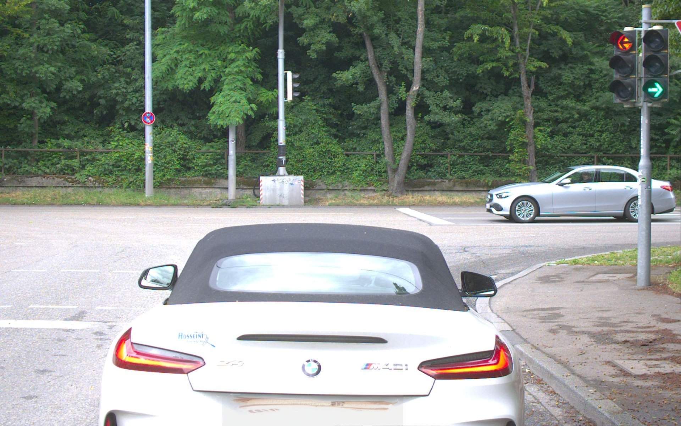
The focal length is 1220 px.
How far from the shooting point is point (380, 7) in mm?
39007

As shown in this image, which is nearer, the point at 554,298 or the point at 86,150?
the point at 554,298

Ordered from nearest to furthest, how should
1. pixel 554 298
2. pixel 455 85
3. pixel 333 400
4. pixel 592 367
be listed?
pixel 333 400 < pixel 592 367 < pixel 554 298 < pixel 455 85

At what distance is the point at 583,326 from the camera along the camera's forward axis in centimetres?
1221

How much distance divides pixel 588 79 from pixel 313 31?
34.9 ft

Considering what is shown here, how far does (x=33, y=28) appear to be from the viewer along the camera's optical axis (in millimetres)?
45829

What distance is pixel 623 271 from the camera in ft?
56.8

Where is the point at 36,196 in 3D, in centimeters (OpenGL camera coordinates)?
(-977, 40, -3941)

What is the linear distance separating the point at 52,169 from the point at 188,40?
20.8 feet

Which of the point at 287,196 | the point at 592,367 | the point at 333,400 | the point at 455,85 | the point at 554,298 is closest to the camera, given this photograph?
the point at 333,400

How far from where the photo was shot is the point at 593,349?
35.1 ft

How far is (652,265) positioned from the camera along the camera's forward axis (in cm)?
1771

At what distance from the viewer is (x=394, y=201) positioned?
3949 centimetres

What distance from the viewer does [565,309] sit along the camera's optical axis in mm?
13712

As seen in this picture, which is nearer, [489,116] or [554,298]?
[554,298]

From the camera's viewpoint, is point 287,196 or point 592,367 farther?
point 287,196

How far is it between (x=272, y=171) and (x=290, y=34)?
257 inches

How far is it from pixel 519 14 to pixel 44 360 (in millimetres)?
31235

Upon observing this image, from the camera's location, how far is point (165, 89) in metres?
42.9

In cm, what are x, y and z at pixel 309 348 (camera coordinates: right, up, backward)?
(-11, -54, -469)

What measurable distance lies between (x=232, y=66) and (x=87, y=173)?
6108mm

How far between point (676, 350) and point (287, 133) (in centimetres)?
3145

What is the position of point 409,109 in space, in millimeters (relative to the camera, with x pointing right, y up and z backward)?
(2748, 3815, -47202)
